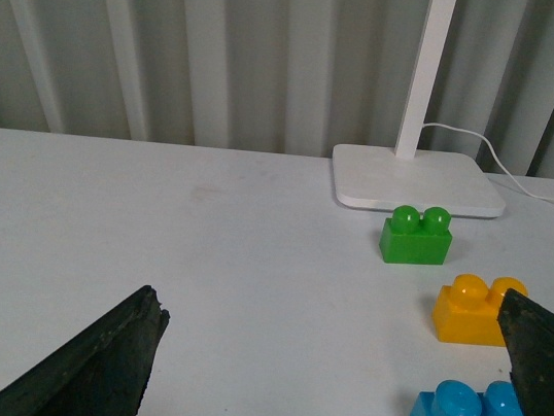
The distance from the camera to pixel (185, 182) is twenty-three inches.
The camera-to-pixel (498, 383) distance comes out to ten inches.
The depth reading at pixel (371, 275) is seventeen inches.
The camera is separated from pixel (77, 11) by twenty-six inches.
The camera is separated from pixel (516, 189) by twenty-four inches.
